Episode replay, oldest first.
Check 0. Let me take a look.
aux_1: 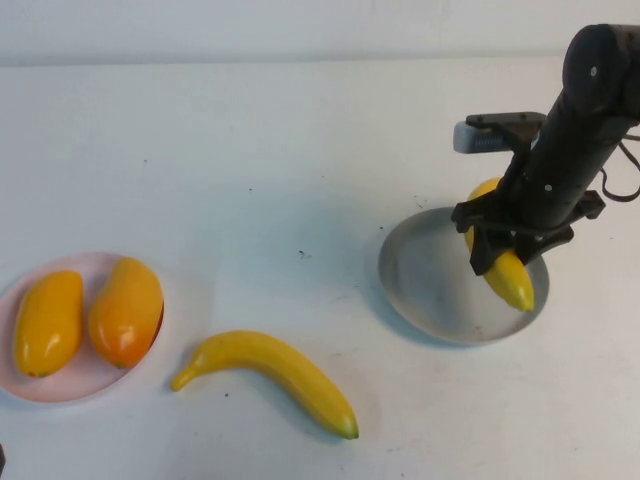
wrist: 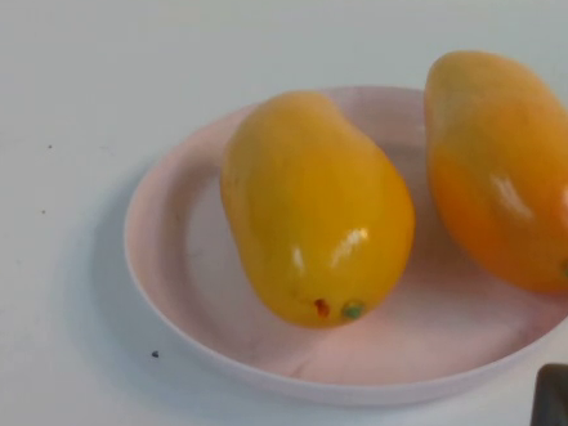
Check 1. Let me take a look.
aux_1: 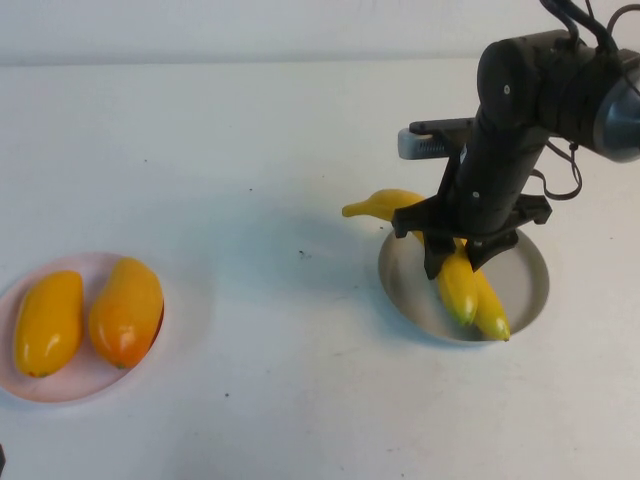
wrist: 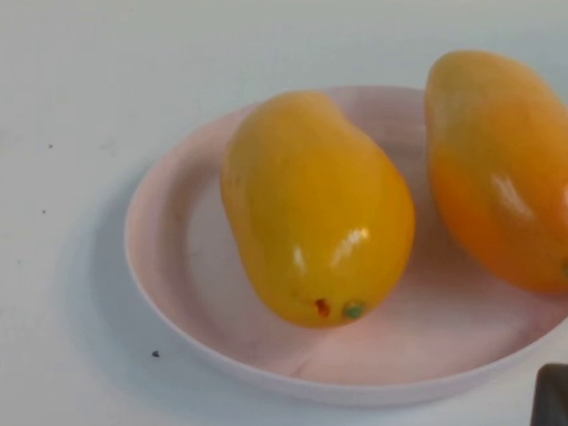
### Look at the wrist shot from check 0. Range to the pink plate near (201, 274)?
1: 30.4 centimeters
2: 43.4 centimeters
1

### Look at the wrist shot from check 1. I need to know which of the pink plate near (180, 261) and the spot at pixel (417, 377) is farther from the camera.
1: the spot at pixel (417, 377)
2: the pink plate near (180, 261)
2

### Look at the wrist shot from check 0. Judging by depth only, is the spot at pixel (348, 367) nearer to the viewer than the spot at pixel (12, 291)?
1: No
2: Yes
2

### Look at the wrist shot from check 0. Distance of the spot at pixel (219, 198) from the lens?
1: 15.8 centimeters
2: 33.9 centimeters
2

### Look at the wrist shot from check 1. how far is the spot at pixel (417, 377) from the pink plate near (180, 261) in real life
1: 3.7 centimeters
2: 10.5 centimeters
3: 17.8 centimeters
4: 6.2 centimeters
2

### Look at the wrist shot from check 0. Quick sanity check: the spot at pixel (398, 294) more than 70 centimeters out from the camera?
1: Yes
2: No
2

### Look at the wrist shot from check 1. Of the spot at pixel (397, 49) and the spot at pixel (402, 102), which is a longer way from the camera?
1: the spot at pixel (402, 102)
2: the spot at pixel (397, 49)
2

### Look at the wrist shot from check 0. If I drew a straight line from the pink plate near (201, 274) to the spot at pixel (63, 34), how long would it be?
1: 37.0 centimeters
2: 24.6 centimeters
2

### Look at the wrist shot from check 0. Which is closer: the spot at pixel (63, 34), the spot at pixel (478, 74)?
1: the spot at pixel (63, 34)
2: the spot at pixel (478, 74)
2

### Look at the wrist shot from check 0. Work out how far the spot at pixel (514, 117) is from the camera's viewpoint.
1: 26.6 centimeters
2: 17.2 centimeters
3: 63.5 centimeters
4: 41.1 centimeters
1

